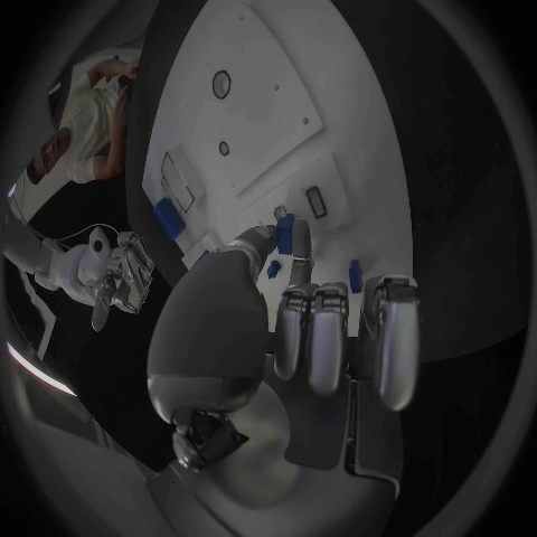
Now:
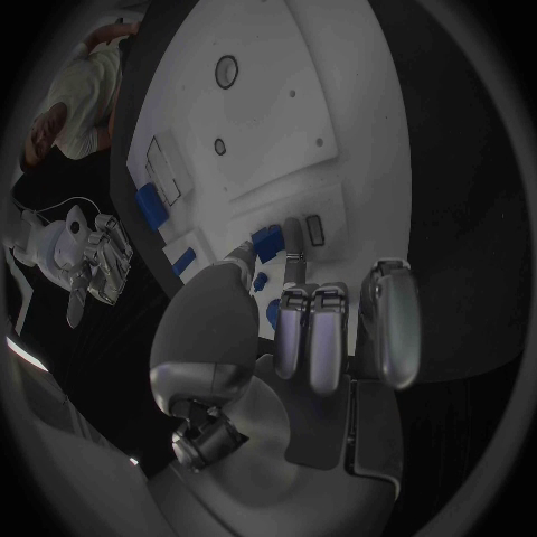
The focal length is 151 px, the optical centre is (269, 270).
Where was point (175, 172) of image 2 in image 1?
[187, 180]
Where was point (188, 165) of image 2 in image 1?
[198, 172]
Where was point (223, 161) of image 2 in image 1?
[228, 160]
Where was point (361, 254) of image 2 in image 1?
[365, 217]
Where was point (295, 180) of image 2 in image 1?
[292, 162]
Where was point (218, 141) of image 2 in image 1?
[222, 144]
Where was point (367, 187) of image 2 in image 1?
[356, 150]
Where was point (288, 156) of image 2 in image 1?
[281, 140]
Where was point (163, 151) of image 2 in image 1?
[175, 163]
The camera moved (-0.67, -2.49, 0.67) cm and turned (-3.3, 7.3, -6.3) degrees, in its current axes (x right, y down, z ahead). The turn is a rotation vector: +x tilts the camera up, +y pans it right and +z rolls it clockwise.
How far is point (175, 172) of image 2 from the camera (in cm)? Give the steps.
In image 1: (187, 180)
Lens distortion: too large to triangulate
Depth by eye ≈ 13.8 cm
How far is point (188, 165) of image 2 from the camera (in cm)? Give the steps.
In image 1: (198, 172)
Lens distortion: too large to triangulate
Depth by eye ≈ 14.5 cm
